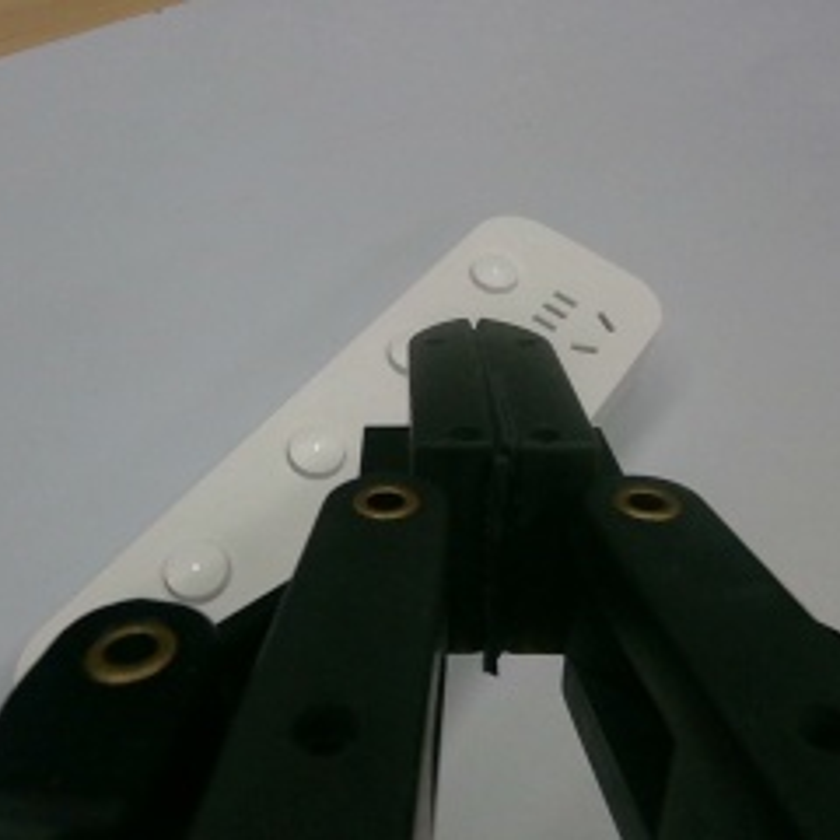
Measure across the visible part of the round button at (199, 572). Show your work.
True size ~ 1.4 cm
Edges: (166, 572), (229, 572)
Size in the image = 229 - 166 = 63 px
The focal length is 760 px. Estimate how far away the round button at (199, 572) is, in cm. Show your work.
Depth = focal length * true size / size in the image = 760 * 1.4 / 63 = 16.9 cm
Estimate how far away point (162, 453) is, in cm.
22.8
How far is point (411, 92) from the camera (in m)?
0.34
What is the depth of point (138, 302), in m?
0.26
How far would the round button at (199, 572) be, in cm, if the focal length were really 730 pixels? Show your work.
Depth = focal length * true size / size in the image = 730 * 1.4 / 63 = 16.2 cm
